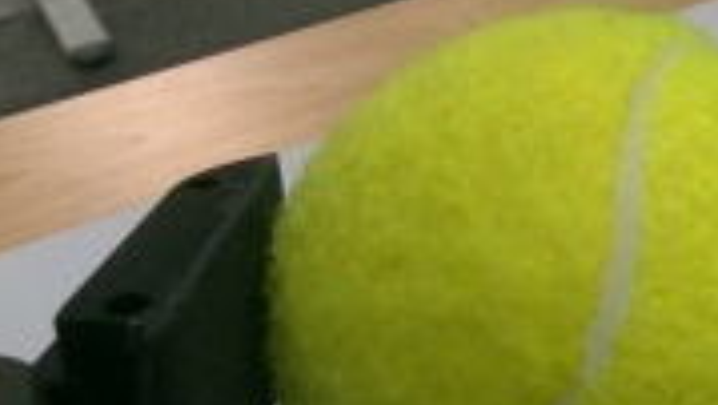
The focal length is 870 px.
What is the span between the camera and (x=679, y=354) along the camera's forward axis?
0.072 metres

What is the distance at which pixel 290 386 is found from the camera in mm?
95

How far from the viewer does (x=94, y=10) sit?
1.614 meters

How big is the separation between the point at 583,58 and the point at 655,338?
30 millimetres

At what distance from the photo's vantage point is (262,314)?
4.00 inches

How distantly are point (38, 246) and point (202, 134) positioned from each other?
0.100 metres

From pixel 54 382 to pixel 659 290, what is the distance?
0.055 meters

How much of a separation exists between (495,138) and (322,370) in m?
0.029

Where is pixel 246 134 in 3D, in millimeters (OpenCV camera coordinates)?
(-48, -30, 415)

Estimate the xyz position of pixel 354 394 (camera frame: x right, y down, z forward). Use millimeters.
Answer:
(0, 19, 86)

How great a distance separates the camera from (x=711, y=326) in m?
0.073

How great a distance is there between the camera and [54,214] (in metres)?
0.381

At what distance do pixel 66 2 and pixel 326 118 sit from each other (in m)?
1.272

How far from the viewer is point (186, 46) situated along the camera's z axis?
1545mm

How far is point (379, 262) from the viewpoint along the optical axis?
85 millimetres

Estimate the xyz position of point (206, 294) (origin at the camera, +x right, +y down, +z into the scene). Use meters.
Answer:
(-0.014, 0.009, 0.086)

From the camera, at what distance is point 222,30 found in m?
1.578

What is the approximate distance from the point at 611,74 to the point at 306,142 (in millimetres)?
299
